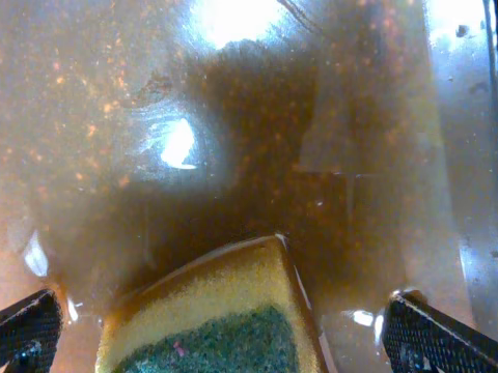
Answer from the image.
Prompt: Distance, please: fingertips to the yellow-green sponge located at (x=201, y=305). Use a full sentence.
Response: The yellow-green sponge located at (x=201, y=305) lies roughly 1.5 cm from the fingertips.

